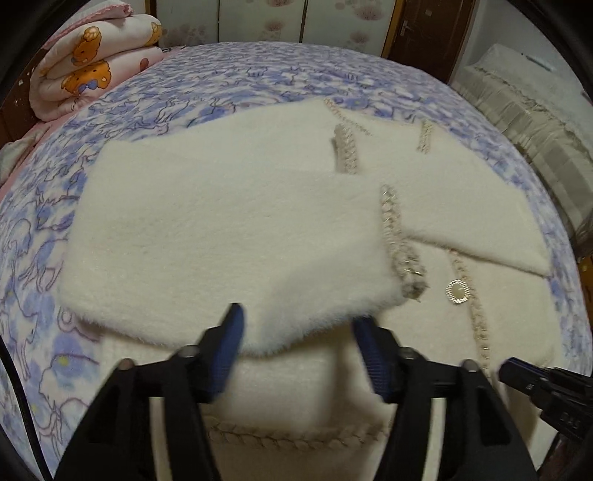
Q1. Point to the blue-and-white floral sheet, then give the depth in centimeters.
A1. (259, 81), 41 cm

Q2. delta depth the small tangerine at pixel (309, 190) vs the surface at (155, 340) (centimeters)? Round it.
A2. small tangerine not found

